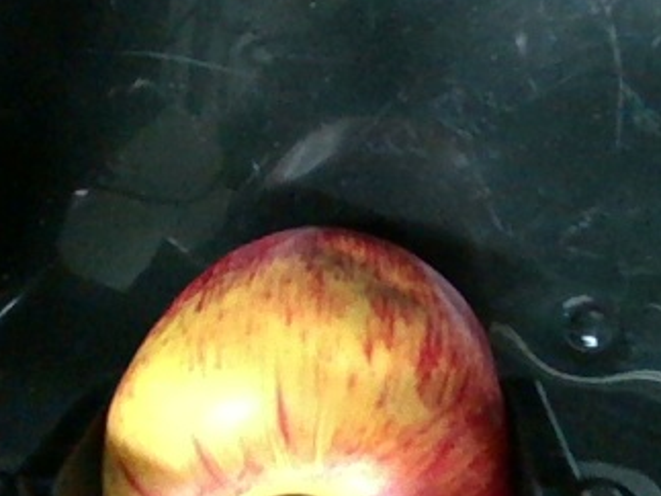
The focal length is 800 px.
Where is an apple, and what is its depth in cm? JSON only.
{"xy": [305, 433], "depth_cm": 11.5}
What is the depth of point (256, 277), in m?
0.132
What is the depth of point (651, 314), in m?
0.173
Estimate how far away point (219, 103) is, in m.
0.173
